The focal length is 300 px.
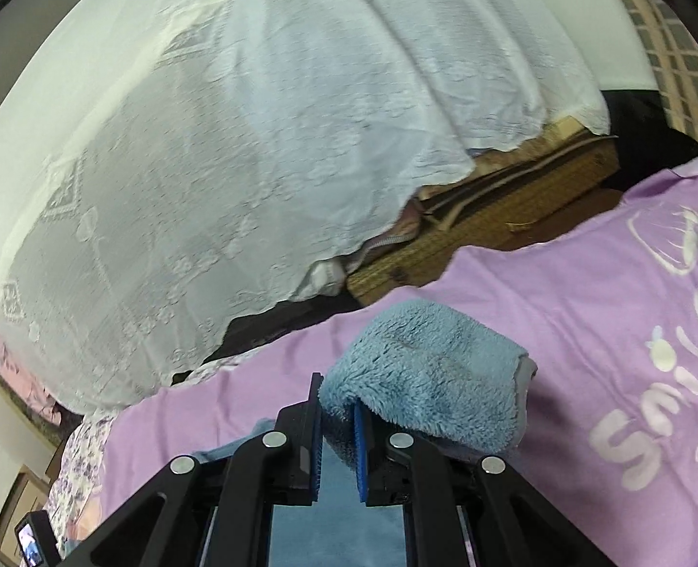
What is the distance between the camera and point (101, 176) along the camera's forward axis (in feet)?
1.409

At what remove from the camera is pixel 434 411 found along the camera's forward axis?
0.302ft

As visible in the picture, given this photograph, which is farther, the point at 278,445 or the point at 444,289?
the point at 444,289

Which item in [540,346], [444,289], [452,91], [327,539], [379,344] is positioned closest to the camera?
[379,344]

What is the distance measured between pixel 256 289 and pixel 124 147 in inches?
16.17

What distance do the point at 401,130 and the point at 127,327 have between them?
27.59 inches

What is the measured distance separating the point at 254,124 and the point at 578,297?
1.671 feet

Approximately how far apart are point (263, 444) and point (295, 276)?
488mm

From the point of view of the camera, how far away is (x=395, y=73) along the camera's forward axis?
377 mm

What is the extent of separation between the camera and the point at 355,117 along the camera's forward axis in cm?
41.8

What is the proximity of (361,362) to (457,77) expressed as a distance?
1.622 feet

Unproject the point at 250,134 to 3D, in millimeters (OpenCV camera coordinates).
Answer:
(-161, -253, 438)

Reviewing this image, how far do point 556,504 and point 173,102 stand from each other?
0.725 m

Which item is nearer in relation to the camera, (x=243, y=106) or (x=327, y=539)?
(x=327, y=539)

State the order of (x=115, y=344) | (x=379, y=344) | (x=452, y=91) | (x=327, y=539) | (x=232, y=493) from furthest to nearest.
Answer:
1. (x=115, y=344)
2. (x=452, y=91)
3. (x=327, y=539)
4. (x=379, y=344)
5. (x=232, y=493)

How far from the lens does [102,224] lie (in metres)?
0.466

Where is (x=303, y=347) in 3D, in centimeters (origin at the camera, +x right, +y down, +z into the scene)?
(-6.2, 8.8, 40.3)

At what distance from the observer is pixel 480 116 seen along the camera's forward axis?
1.330 feet

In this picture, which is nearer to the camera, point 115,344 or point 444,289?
point 444,289

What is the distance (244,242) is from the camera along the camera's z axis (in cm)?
52.2

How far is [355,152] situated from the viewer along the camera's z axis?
0.443 m

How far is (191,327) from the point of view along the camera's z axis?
1.912 ft

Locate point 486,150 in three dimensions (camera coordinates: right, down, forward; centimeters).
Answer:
(23.4, -22.9, 43.7)
